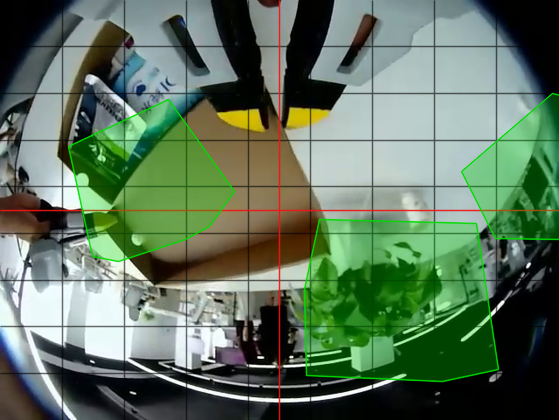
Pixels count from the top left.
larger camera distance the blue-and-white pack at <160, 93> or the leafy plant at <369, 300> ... The leafy plant
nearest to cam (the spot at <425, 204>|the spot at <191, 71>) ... The spot at <191, 71>
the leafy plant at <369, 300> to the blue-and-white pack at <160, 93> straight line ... 45.0 centimetres
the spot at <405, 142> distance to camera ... 25.1 centimetres
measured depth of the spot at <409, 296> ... 24.9 centimetres
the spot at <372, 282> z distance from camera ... 30.1 centimetres
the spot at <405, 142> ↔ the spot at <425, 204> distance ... 17.3 centimetres
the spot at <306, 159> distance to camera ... 29.2 centimetres
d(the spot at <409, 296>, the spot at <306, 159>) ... 31.7 centimetres
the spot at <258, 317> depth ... 261.0 centimetres
